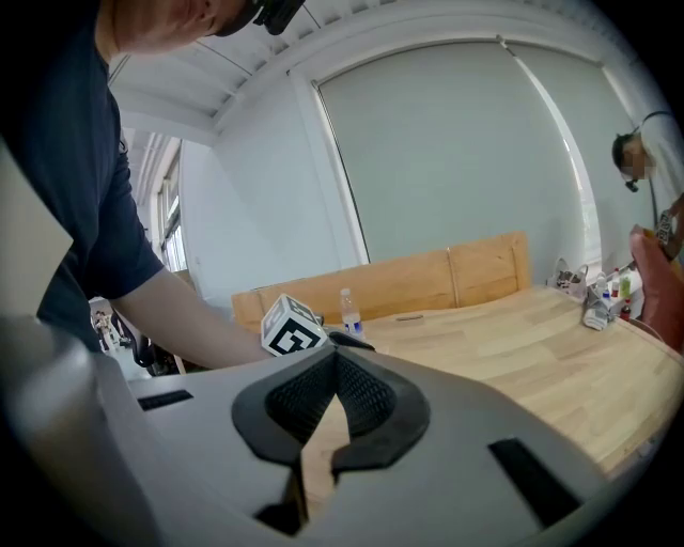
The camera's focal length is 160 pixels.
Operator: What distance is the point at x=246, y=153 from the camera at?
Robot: roughly 108.6 cm
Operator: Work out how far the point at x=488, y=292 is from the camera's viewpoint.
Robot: roughly 59.3 cm
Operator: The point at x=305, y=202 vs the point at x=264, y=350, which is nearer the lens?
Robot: the point at x=264, y=350
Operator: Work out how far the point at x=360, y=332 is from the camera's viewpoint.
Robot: roughly 54.8 cm
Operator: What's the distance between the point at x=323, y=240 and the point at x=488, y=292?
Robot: roughly 91.1 cm
